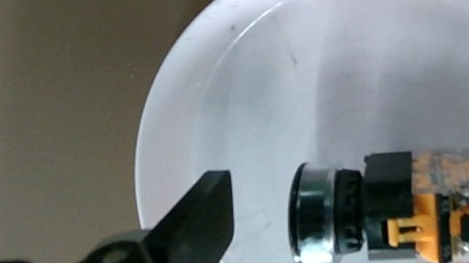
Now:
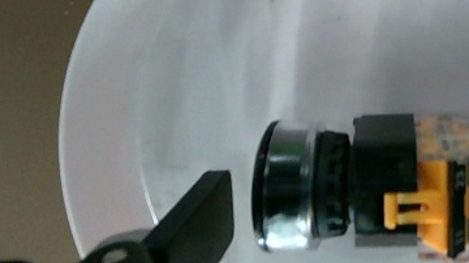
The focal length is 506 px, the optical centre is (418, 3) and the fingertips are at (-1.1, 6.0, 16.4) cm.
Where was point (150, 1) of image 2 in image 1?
[199, 69]
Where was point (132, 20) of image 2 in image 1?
[186, 84]
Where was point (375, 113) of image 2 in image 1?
[382, 152]
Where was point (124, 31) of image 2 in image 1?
[180, 93]
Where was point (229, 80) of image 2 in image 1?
[265, 127]
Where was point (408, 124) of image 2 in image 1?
[406, 161]
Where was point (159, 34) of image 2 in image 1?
[207, 93]
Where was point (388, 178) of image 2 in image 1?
[390, 207]
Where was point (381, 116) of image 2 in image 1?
[386, 154]
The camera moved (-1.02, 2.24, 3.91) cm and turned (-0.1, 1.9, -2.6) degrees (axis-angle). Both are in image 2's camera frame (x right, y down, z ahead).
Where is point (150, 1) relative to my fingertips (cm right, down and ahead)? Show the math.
Match in image 1: (199, 69)
Lens distortion: small
With the camera's turn undone = (199, 69) rotated by (0.1, -1.9, 2.6) degrees = (176, 59)
Parallax in y = 59 - 1 = 58 px
Pixels from centre = 59 - 3 = 56 px
Depth = (focal length · move down - pixels from centre · move ahead) / parallax = (506 · 2.24 - 56 · 3.91) / 58 = (1133.44 - 218.96) / 58 = 914.48 / 58 = 15.8 cm
Right of the camera = (x - centre x) · depth / focal length = (150 - 418) · 15.8 / 506 = -8.4 cm
Down from the camera = (y - centre y) · depth / focal length = (1 - 3) · 15.8 / 506 = -0.1 cm
From the fingertips = (right, down, depth) - fingertips = (-8.4, -0.1, 15.8) - (-1.1, 6.0, 16.4) = (-7.3, -6.1, -0.6) cm
Is that point where the fingertips would close? no
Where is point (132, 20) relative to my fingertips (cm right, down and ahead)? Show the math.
Match in image 1: (186, 84)
Lens distortion: small
With the camera's turn undone = (186, 84) rotated by (0.1, -1.9, 2.6) degrees = (162, 73)
Parallax in y = 73 - 20 = 53 px
Pixels from centre = 73 - 3 = 70 px
Depth = (focal length · move down - pixels from centre · move ahead) / parallax = (506 · 2.24 - 70 · 3.91) / 53 = (1133.44 - 273.7) / 53 = 859.74 / 53 = 16.2 cm
Right of the camera ≈ -9.3 cm
Down from the camera ≈ 0.5 cm
From the fingertips = (right, down, depth) - fingertips = (-9.3, 0.5, 16.2) - (-1.1, 6.0, 16.4) = (-8.2, -5.5, -0.2) cm
Is that point where the fingertips would close? no
